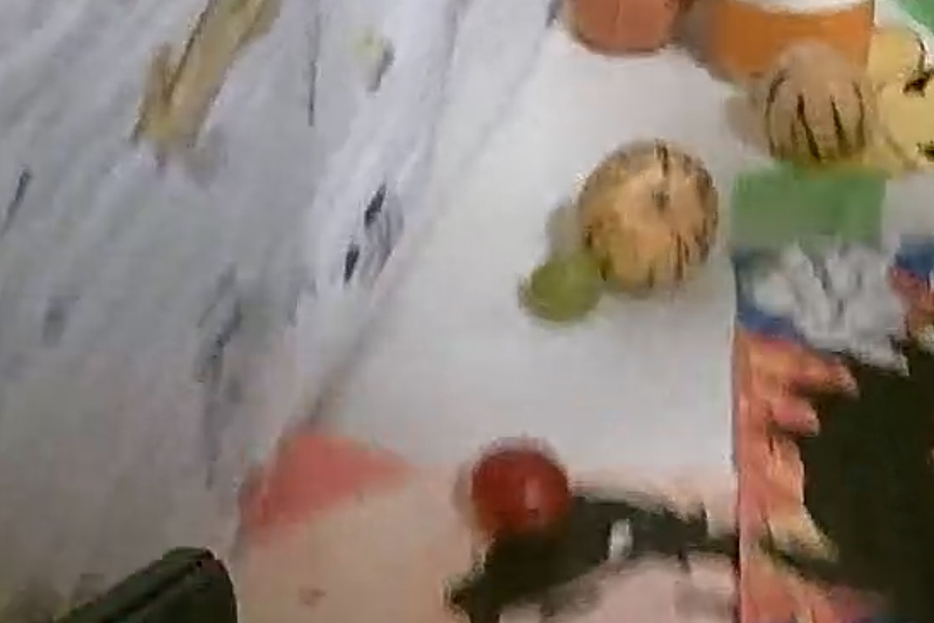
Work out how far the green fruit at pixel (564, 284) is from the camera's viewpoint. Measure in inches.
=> 17.5 inches, roughly.
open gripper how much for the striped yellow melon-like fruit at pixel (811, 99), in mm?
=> The striped yellow melon-like fruit at pixel (811, 99): about 49 millimeters.
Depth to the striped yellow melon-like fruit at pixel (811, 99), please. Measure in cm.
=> The depth is 52.7 centimeters.
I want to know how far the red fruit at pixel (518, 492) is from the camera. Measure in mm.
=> It's 349 millimeters away.
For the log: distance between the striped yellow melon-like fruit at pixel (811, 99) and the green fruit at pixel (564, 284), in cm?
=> About 14.9 centimeters, straight-line.
